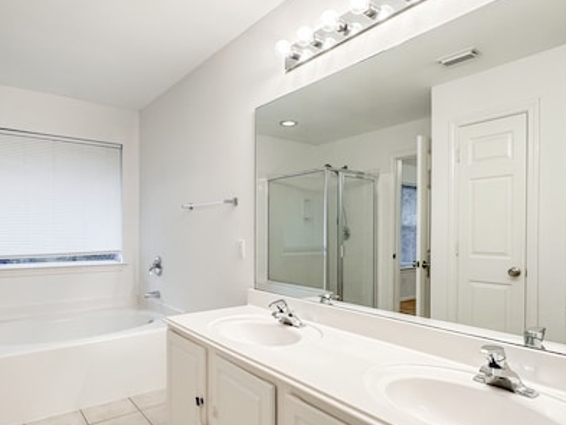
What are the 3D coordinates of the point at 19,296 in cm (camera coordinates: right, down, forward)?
(-224, 71, 283)

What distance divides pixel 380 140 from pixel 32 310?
10.1ft

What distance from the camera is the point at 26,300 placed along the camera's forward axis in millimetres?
2860

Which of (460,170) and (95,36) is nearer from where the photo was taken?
(460,170)

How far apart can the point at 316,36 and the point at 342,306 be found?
1.25 metres

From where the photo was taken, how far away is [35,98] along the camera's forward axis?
3.00 meters

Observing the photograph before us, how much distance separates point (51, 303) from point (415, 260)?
3055mm

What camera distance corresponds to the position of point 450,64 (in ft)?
4.43

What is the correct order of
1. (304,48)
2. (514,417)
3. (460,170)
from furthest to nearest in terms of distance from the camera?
(304,48), (460,170), (514,417)

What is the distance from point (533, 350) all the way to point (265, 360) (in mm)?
770

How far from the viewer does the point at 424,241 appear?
138cm

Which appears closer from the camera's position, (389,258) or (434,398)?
(434,398)

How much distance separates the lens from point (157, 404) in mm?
2296

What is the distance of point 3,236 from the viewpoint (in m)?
2.83

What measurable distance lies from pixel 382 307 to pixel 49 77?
2.92 meters

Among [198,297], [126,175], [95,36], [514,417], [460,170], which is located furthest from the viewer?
[126,175]

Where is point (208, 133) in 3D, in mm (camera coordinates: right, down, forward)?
(-548, -549, 2572)

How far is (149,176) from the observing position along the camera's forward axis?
3.37 m

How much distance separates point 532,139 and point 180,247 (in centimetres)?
236

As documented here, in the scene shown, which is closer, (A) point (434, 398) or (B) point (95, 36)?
(A) point (434, 398)

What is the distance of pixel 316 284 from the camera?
1.81 m

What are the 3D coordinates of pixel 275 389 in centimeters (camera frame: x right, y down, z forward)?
(-3, 55, 108)

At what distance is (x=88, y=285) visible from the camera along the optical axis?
3.21m
